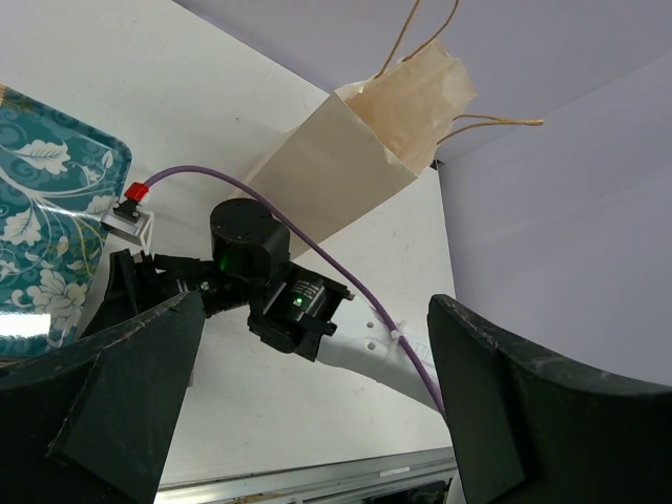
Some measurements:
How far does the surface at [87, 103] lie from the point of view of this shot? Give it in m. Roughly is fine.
The camera is 0.52 m from the surface at [87, 103].
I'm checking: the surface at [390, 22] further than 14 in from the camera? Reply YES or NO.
YES
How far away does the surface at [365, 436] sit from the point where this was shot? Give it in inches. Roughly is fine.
I'd estimate 27 in.
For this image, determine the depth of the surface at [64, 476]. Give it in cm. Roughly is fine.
8 cm or so.
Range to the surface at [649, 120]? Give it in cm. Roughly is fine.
79 cm from the camera.
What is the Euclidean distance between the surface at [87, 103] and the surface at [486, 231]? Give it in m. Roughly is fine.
It's about 0.85 m.
